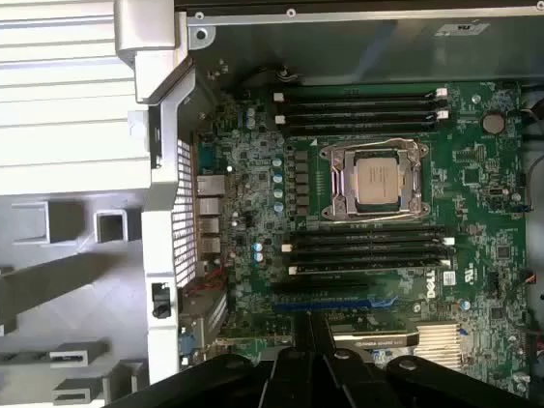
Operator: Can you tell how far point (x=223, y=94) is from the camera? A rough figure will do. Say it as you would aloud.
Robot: Three hundred fifty-eight millimetres
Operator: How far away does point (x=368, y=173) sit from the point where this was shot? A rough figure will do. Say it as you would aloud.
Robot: Three hundred forty-seven millimetres
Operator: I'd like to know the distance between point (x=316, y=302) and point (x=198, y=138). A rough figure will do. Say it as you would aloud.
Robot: One hundred eighty-six millimetres
